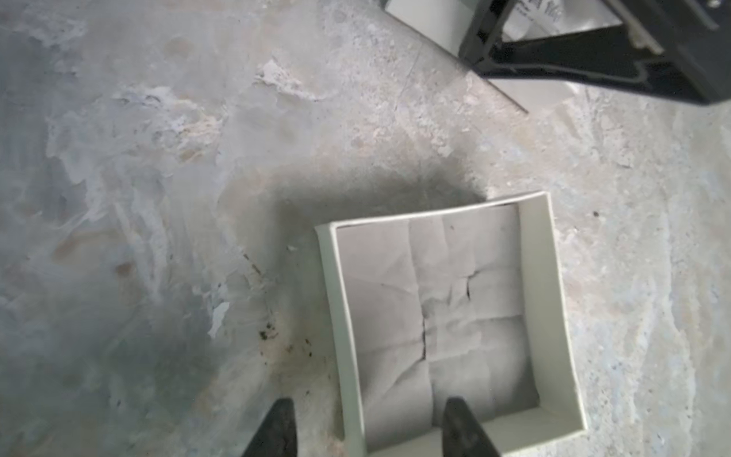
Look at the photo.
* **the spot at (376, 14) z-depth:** 0.146 metres
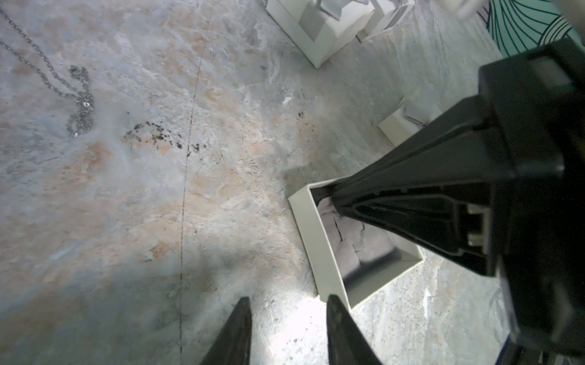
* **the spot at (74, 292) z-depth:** 0.099 metres
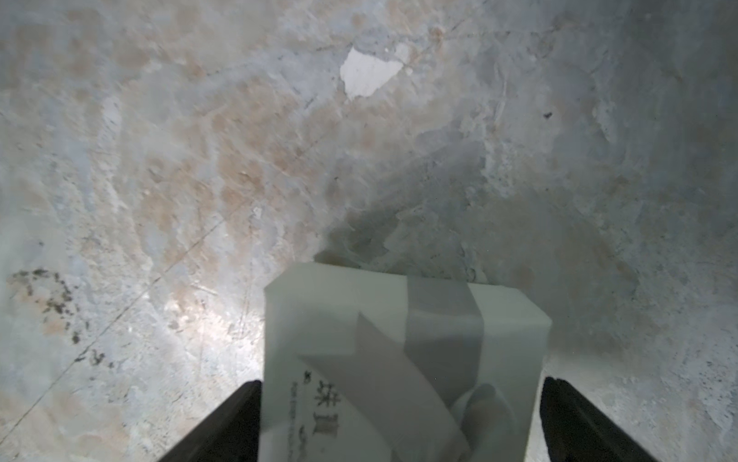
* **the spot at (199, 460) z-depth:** 0.076 metres
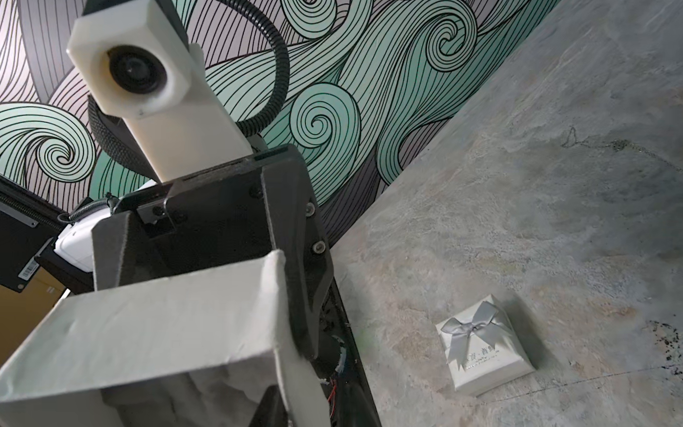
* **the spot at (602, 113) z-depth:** 0.467 metres
